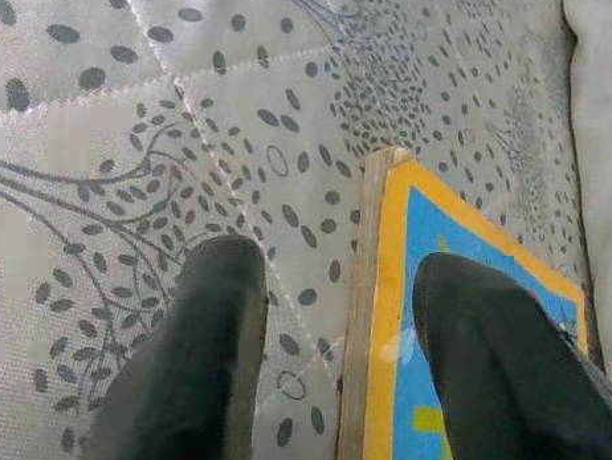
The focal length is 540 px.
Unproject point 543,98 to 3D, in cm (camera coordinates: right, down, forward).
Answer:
(15.6, -8.6, 35.3)

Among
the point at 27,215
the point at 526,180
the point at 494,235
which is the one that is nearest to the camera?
the point at 27,215

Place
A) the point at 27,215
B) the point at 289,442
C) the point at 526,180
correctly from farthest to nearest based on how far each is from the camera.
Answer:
the point at 526,180
the point at 289,442
the point at 27,215

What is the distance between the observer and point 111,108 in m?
0.144

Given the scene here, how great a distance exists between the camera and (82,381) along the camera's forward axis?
122 millimetres

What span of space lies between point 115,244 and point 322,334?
7.1 cm

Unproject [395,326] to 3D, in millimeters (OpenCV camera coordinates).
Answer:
(32, 34, 192)

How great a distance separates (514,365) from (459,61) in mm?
247

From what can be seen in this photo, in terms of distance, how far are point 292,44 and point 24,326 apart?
0.438ft

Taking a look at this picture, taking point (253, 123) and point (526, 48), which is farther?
point (526, 48)

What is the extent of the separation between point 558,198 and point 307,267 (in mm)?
219

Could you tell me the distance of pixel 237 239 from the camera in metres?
0.102

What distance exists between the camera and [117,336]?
0.425ft

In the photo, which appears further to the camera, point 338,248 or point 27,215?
point 338,248

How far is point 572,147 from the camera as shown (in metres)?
0.366

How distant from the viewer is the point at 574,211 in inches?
13.51

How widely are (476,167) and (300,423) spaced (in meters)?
0.163

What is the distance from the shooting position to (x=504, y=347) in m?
0.069

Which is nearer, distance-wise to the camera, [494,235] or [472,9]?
[494,235]

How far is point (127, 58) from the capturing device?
5.98 inches

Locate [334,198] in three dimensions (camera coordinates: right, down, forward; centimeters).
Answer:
(1.0, -1.1, 19.3)

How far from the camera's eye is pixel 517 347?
68mm
